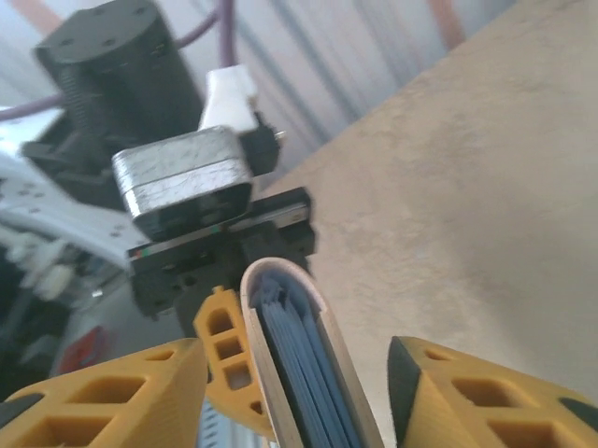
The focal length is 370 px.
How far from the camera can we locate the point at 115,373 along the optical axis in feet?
0.24

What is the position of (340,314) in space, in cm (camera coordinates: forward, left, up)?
(43.9, -5.2, -11.0)

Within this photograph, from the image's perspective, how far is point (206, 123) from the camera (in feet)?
0.43

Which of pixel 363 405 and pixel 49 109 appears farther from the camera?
pixel 49 109

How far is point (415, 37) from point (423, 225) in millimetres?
407

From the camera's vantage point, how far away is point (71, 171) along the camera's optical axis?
24.8 cm

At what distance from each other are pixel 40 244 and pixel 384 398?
121.4cm

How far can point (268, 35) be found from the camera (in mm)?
617

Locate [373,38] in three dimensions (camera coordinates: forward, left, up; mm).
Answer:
(652, -136, 326)

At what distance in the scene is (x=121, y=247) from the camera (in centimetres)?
42.6

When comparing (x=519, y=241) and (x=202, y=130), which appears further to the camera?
(x=519, y=241)

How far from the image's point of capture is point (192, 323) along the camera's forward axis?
0.15 metres

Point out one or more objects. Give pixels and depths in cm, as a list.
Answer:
- holder [271, 280]: 10.7 cm

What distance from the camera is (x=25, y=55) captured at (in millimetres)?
574

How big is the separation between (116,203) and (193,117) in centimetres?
9.5

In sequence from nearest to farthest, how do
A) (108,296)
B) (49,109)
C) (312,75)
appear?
(49,109) → (312,75) → (108,296)

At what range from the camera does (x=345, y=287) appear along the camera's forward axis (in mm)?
458

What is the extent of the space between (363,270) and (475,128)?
0.795 feet
